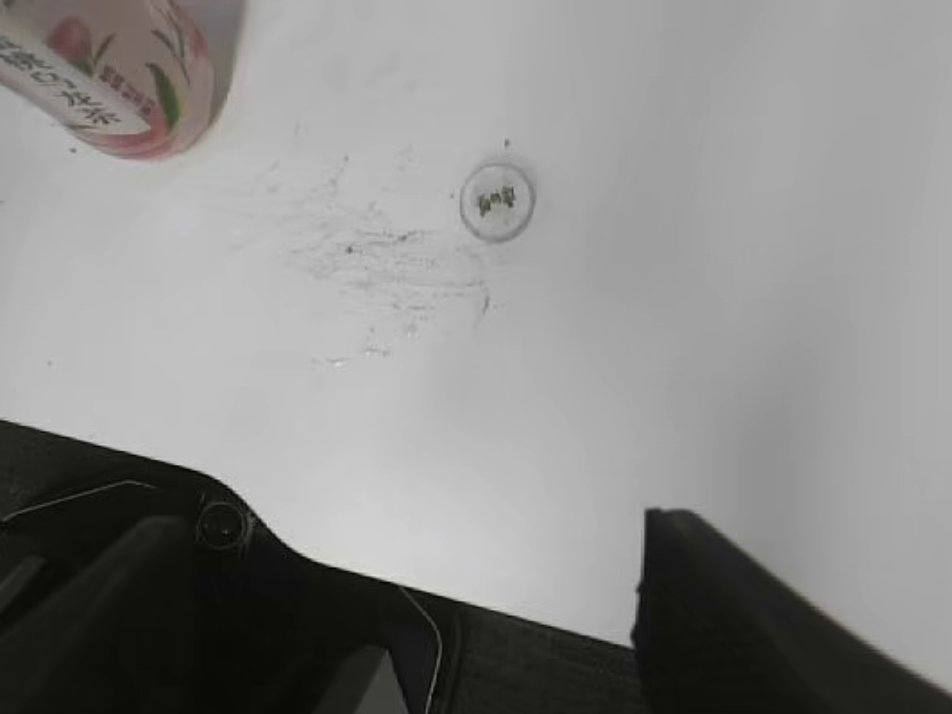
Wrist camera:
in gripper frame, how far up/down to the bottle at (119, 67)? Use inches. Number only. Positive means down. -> -2.0
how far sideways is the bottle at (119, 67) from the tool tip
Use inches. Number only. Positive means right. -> -3.7
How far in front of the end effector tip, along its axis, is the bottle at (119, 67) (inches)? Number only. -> 8.4
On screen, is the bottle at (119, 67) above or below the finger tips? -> above
